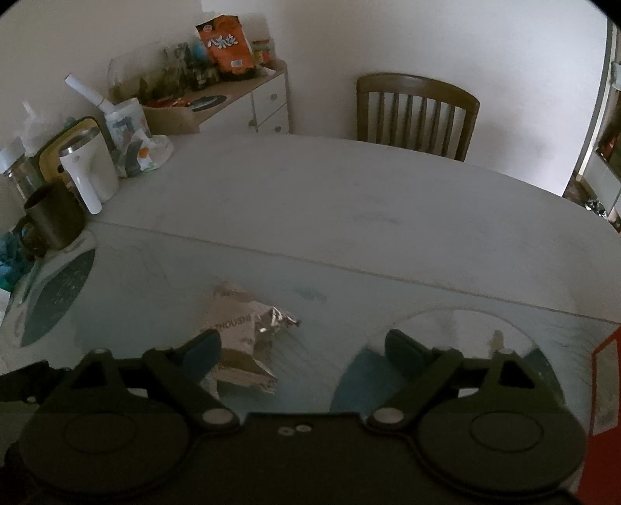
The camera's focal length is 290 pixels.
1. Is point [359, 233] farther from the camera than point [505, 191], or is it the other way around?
point [505, 191]
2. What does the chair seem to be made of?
Wood
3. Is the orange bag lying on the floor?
No, it's on top of the cabinet.
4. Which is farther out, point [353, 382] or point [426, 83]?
point [426, 83]
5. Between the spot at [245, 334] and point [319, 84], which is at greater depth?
point [319, 84]
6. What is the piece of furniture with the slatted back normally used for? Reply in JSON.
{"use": "sitting"}
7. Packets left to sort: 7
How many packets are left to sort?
7 packets
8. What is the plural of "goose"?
Geese
